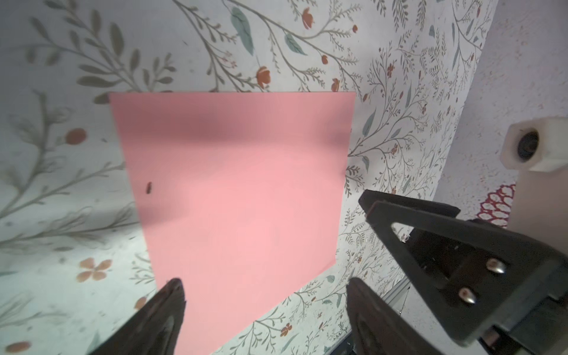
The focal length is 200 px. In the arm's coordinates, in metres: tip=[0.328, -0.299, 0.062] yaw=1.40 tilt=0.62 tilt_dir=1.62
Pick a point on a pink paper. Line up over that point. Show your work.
Pink paper: at (241, 159)
Spot straight below the gripper: (215, 227)
Gap right in the picture ≈ 0.023 m
Gap up in the picture ≈ 0.044 m
Picture right, in the arm's axes = (cos(yaw), sin(yaw)) = (cos(1.40), sin(1.40)) = (0.170, 0.985)
Picture up, in the arm's axes = (-sin(yaw), cos(yaw)) = (-0.985, 0.170)
Move = gap right * picture right + gap up * picture up = 0.023 * (0.170, 0.985) + 0.044 * (-0.985, 0.170) = (-0.039, 0.030) m
Goal = tip + move = (0.328, -0.299) + (-0.039, 0.030) = (0.289, -0.269) m
Distance to move = sqrt((-0.039)^2 + 0.030^2) = 0.049 m
Already lined up (within 0.02 m)? 0.049 >= 0.02, so no
